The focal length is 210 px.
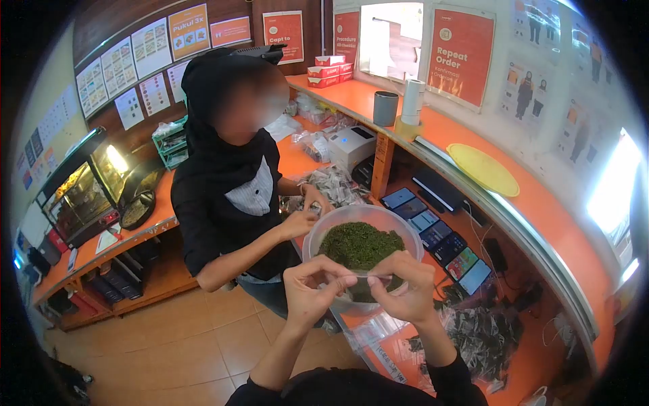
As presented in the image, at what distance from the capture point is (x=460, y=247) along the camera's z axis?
664 millimetres

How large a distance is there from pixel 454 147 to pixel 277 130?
1.104 m

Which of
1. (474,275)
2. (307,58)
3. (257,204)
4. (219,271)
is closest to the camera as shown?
(219,271)

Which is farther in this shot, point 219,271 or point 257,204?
point 257,204

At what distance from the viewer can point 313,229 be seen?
47.6cm

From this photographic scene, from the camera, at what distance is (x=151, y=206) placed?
92.4 centimetres

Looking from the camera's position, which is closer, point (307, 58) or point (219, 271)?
point (219, 271)

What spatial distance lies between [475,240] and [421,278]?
0.650 meters

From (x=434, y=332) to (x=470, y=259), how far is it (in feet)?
1.733

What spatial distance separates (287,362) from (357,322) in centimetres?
29.9

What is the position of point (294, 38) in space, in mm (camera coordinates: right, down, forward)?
(-271, -1357, 1212)

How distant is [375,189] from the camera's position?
85.6cm

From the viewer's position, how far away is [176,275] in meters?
1.356

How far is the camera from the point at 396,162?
1.023m

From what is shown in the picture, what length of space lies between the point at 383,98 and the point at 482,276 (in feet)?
2.343

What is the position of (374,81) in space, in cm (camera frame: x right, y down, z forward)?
(29.9, -84.0, 114.6)

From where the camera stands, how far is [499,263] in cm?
59.4

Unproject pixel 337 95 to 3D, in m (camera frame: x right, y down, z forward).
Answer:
(0.060, -0.776, 1.257)

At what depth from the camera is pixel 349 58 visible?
3.722ft

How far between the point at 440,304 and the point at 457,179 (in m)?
0.375

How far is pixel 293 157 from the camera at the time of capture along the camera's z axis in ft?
3.490

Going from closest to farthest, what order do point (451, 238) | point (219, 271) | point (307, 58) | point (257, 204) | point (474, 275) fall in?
point (219, 271), point (257, 204), point (474, 275), point (451, 238), point (307, 58)

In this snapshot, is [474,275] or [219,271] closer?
[219,271]
